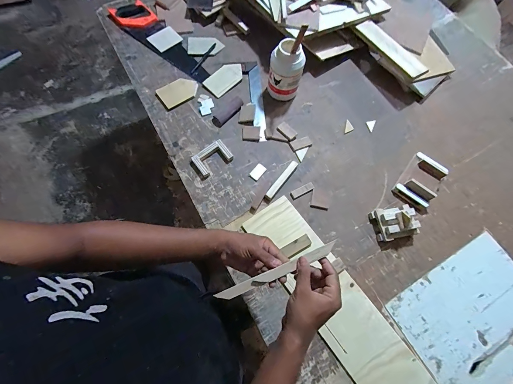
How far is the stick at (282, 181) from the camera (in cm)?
69.8
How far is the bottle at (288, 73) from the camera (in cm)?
74.3
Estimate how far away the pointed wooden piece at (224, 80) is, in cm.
82.6
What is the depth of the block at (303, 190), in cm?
70.1
